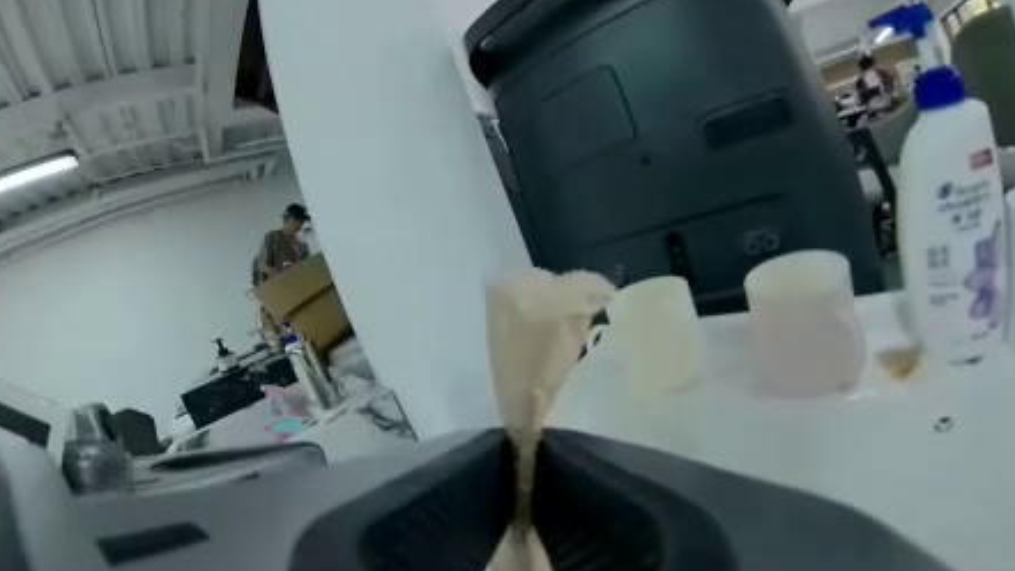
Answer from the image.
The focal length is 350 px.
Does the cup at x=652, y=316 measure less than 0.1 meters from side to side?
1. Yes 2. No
1.
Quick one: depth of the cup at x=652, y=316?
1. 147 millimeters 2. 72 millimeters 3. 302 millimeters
3.
